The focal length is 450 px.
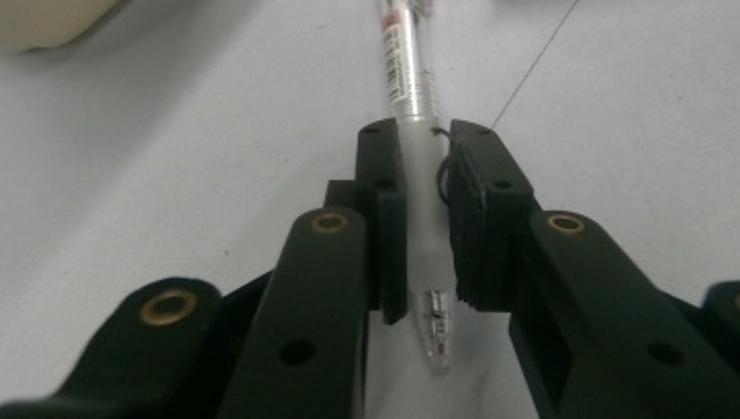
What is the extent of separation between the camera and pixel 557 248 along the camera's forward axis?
0.071m

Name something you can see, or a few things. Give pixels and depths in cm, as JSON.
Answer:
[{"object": "pen", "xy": [409, 88], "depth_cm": 10.3}]

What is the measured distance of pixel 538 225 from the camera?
76 millimetres

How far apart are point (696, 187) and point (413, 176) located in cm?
7.2

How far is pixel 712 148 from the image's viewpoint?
4.27 inches

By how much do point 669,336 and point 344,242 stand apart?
48mm

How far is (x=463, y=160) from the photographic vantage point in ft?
0.294

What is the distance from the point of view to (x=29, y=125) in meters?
0.118

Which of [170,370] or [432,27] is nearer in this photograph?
[170,370]

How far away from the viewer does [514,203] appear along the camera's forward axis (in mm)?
78

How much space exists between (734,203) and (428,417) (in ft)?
0.302

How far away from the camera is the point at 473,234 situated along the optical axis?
0.083 m

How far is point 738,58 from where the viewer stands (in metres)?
0.113

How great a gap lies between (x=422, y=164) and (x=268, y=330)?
5.5 centimetres

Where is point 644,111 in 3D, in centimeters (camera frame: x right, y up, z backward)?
(7.2, 2.6, -11.1)

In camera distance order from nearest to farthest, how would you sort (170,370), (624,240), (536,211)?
(170,370) < (536,211) < (624,240)

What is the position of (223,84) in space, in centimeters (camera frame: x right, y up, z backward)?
(-3.8, 3.3, -11.8)
